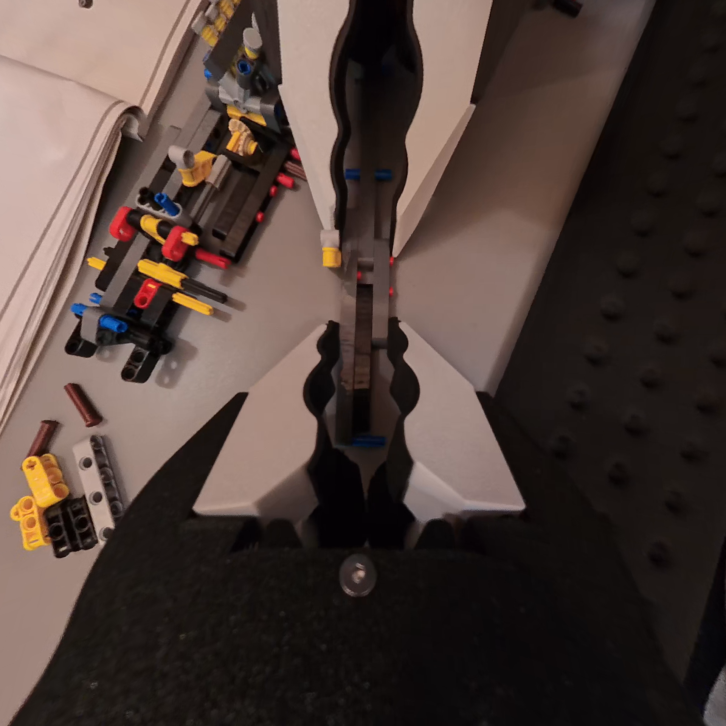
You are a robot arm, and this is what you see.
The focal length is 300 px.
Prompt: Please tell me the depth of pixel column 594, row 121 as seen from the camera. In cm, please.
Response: 16.8 cm

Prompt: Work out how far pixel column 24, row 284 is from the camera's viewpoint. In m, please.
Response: 0.147 m

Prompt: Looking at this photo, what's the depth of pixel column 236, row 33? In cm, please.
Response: 14.2 cm

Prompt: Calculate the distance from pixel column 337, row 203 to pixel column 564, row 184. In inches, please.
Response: 4.9 in

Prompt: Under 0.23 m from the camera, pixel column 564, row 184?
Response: yes

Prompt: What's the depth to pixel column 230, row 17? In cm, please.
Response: 13.9 cm

